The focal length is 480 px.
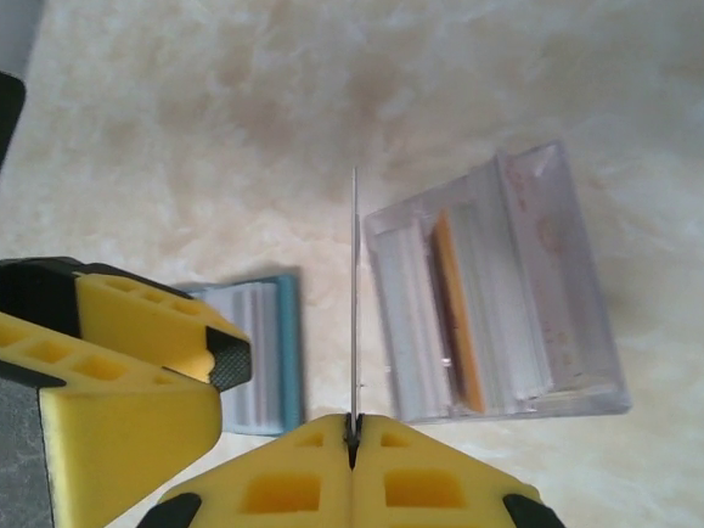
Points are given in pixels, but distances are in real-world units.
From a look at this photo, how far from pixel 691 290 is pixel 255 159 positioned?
27.6cm

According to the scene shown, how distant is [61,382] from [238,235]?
0.854 ft

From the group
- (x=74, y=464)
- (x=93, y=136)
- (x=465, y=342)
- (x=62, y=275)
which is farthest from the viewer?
(x=93, y=136)

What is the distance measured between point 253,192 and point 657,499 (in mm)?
292

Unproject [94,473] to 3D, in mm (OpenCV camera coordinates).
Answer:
(-53, 43, 97)

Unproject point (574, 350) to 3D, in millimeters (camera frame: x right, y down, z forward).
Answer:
(78, 31, 168)

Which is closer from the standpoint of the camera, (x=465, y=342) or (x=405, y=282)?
(x=465, y=342)

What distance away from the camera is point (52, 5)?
548mm

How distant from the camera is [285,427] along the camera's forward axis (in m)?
0.30

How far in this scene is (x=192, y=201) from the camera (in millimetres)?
382

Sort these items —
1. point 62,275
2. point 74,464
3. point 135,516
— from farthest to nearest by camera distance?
point 135,516 → point 62,275 → point 74,464

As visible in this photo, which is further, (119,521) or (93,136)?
(93,136)

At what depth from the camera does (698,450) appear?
0.658 feet

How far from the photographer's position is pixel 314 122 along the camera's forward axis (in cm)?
32.7

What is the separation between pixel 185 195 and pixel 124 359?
294 millimetres

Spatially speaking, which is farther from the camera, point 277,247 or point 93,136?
point 93,136

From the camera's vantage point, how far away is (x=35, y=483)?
0.09m

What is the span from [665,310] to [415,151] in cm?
15.3

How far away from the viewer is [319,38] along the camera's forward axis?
1.094ft

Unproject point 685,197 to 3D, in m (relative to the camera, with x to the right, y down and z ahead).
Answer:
(0.150, -0.030, 0.213)

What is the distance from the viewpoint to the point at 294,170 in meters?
0.33

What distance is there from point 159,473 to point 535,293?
0.412ft

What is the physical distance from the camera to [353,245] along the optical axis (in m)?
0.27
